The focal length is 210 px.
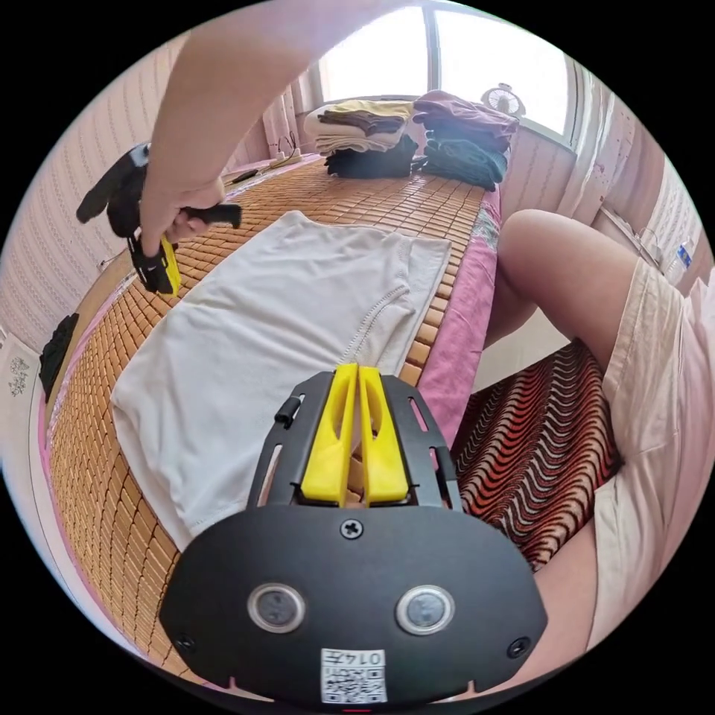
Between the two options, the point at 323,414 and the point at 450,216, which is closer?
the point at 323,414

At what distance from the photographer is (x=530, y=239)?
22.4cm

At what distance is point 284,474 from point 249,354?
16.3 cm

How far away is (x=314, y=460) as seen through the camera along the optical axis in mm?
69

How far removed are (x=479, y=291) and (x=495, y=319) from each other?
0.612 feet

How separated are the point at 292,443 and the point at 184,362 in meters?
0.216

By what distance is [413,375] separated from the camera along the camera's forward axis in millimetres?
178

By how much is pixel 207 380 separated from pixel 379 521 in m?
0.214

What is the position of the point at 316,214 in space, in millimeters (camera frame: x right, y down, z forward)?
(-85, -293, 345)

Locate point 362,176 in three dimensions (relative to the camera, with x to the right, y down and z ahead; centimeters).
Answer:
(0.6, -54.5, 46.4)

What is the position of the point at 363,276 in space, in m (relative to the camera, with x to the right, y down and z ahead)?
(0.004, -0.102, 0.233)

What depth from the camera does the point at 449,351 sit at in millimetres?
196

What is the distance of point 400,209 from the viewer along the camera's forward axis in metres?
0.336

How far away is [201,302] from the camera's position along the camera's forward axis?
0.233 meters

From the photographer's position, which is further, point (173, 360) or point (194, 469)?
point (173, 360)

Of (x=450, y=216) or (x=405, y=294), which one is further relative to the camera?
(x=450, y=216)

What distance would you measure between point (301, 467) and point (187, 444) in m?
0.176

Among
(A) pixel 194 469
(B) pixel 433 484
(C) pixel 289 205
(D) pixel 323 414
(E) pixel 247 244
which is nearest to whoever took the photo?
(B) pixel 433 484

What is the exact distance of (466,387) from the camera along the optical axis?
19.4cm

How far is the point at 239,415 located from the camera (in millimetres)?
167

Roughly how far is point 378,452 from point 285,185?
0.790m

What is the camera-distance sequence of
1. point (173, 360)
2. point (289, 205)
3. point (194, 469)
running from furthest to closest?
point (289, 205) → point (173, 360) → point (194, 469)

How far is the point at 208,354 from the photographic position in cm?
19.5
